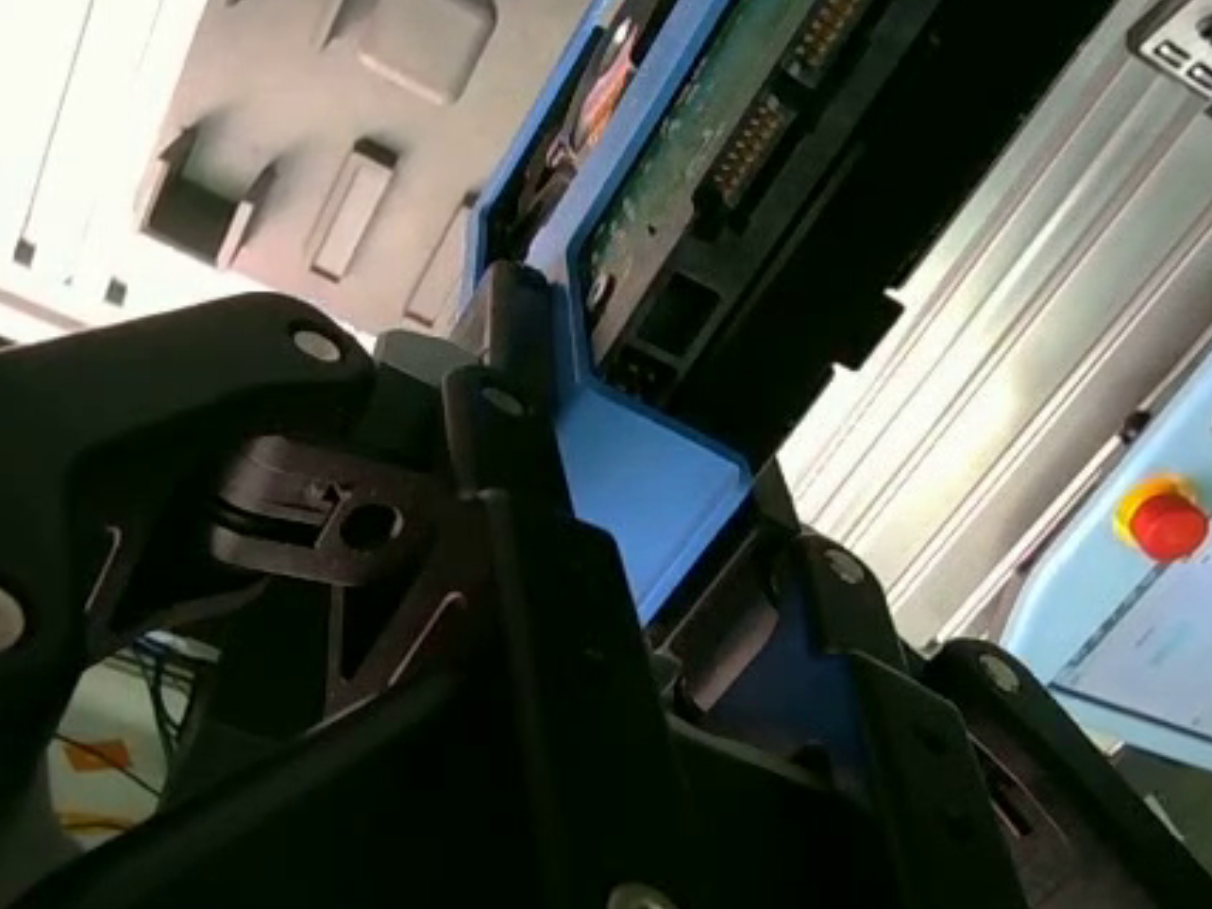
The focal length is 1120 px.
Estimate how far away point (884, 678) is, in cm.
10.5
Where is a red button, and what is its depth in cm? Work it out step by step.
Pixel: (1168, 528)
Edges: (1143, 501), (1193, 551)
Size in pixels = sqrt((1193 - 1143)**2 + (551 - 501)**2) = 71 px
Physical size ~ 3.0 cm
Depth = focal length * physical size / size in pixels = 1120 * 3.0 / 71 = 47.3 cm
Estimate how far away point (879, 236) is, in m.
0.123
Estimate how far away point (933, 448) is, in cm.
52.3
